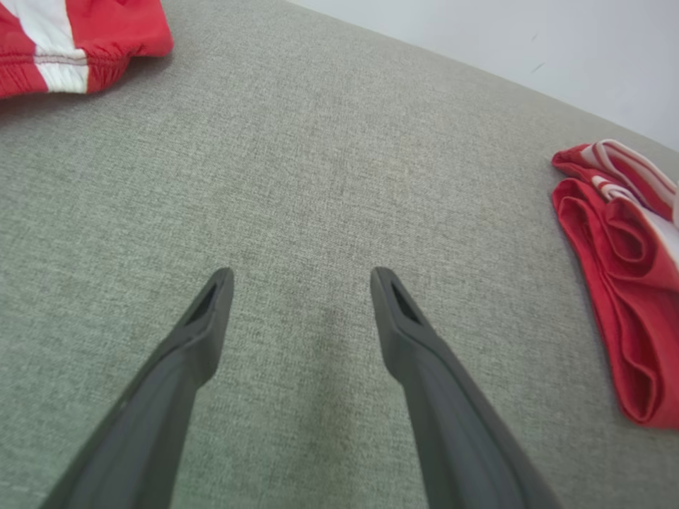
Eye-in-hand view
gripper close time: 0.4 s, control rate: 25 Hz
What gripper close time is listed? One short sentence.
The gripper close time is 0.4 s.
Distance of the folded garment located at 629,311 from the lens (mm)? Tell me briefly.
Roughly 170 millimeters.
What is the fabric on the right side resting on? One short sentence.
It's resting on the grey-green textured surface.
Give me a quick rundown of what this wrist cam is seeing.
Two dark gripper fingers reach in over a grey-green textured surface. Red and white fabric items sit at the upper left and on the right, both cut off by the frame. The middle of the surface is clear, and there's a pale background at the top right.
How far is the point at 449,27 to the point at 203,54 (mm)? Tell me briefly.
Roughly 462 millimeters in a straight line.
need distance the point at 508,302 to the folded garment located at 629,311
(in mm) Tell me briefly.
Just about 60 millimeters.
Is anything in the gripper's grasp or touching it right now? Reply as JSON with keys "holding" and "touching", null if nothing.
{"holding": null, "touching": null}
